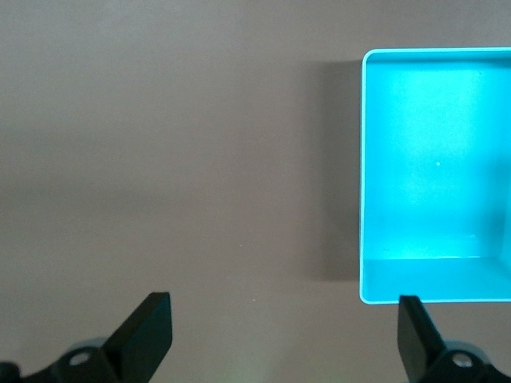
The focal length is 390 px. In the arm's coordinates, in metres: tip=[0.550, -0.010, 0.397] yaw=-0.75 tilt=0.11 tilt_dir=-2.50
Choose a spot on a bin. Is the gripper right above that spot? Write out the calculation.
Bin: pixel (452, 290)
Going straight down, the gripper lands at: (309, 142)
Gap right in the picture ≈ 0.192 m
Gap up in the picture ≈ -0.190 m
Picture right, in the arm's axes = (cos(yaw), sin(yaw)) = (cos(-0.75), sin(-0.75)) = (0.732, -0.682)
Picture up, in the arm's axes = (-sin(yaw), cos(yaw)) = (0.682, 0.732)
Move = gap right * picture right + gap up * picture up = 0.192 * (0.732, -0.682) + (-0.190) * (0.682, 0.732) = (0.011, -0.270) m
Target = tip + move = (0.550, -0.010) + (0.011, -0.270) = (0.561, -0.280) m
Length of the move = sqrt(0.011^2 + (-0.270)^2) = 0.270 m
Lined up (within 0.02 m)? 0.270 >= 0.02, so no
